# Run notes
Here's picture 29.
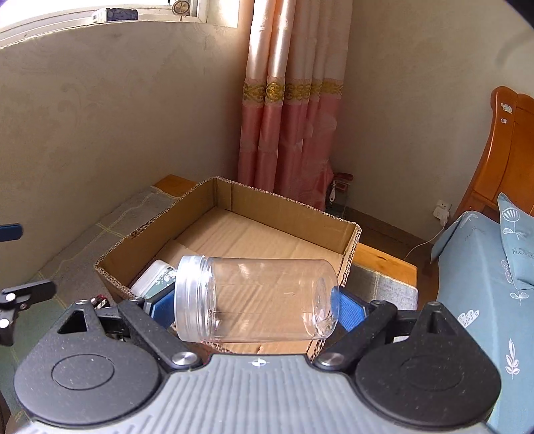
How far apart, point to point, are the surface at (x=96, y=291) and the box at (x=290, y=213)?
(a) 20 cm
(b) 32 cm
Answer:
b
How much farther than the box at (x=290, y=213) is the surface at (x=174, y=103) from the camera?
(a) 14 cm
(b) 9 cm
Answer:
b
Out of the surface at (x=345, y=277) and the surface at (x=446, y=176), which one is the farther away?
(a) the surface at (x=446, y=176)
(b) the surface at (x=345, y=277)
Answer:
a
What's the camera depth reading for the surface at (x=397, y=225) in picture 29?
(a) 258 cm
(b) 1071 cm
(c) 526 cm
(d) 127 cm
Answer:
d
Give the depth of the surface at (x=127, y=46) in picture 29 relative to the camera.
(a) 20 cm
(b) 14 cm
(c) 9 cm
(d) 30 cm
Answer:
d
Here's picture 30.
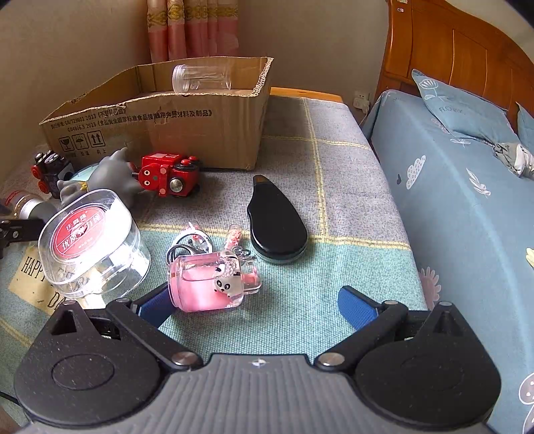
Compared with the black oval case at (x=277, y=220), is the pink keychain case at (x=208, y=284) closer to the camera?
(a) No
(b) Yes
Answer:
b
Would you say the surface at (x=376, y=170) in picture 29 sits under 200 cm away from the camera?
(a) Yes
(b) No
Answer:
a
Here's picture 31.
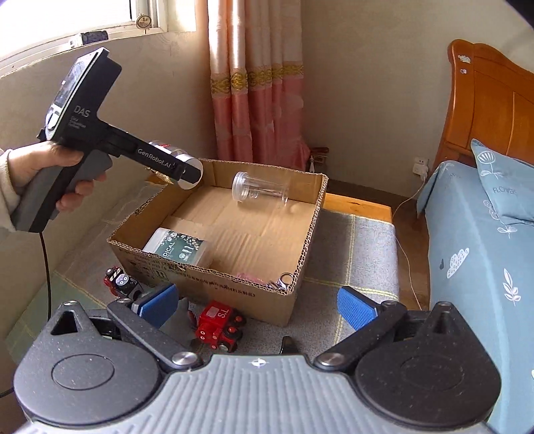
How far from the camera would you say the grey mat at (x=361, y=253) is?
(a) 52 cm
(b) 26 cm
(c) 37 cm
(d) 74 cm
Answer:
c
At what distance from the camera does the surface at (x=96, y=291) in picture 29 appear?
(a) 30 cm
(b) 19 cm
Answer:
a
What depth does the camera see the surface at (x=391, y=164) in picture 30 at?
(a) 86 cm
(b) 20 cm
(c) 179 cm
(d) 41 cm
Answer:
a
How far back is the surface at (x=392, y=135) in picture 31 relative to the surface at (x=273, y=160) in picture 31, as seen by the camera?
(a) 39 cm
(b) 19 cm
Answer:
b
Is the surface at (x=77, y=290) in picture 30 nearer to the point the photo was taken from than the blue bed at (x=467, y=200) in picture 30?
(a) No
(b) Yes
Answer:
b
